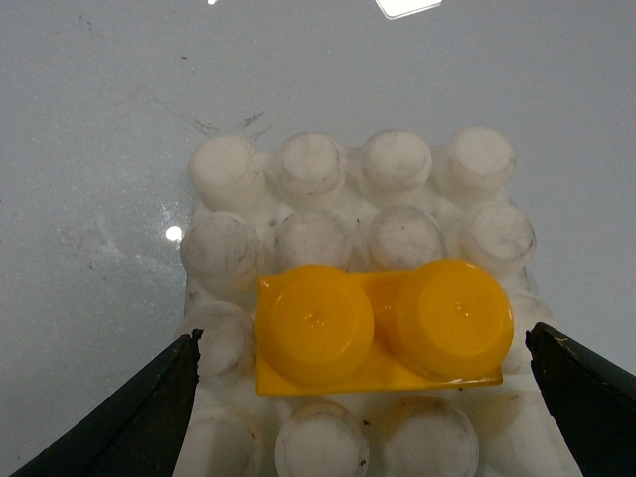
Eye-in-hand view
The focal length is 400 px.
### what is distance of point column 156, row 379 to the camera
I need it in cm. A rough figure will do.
The camera is 8 centimetres from point column 156, row 379.

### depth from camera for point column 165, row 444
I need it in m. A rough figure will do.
Its depth is about 0.08 metres.

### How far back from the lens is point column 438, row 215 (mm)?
Roughly 139 millimetres from the viewpoint.

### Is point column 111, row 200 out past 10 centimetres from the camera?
Yes

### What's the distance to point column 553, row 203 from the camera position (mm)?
Estimated at 174 millimetres.

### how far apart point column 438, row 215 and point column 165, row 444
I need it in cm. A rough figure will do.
My estimate is 11 centimetres.

